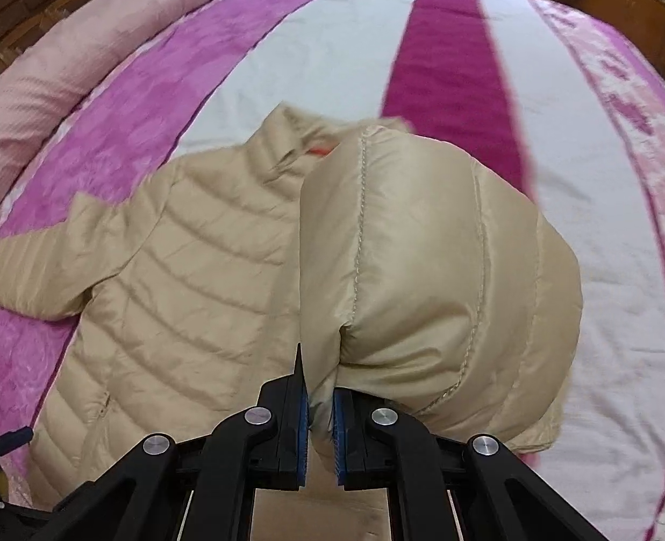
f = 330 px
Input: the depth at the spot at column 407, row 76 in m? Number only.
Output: 0.408
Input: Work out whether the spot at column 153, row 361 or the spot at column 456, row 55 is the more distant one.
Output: spot at column 456, row 55
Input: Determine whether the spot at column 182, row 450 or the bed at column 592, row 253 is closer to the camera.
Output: spot at column 182, row 450
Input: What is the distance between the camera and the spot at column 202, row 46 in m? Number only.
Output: 0.569
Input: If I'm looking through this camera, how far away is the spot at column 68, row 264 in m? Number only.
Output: 0.273
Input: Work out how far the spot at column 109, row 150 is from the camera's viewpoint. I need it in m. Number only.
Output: 0.427
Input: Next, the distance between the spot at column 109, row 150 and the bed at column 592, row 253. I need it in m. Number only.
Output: 0.682
